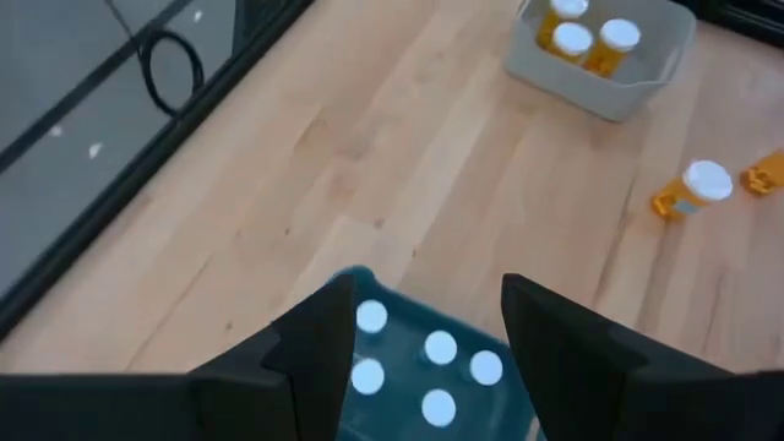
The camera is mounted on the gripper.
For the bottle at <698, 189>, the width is 0.040m.
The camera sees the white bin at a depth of 0.471m.
